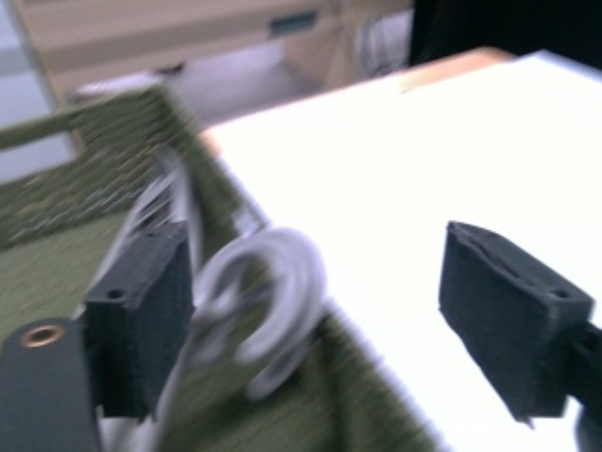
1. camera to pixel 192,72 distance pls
207.7 cm
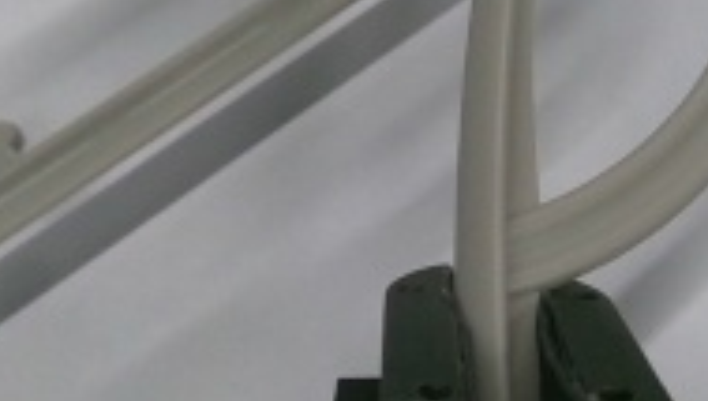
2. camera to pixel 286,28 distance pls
15.5 cm
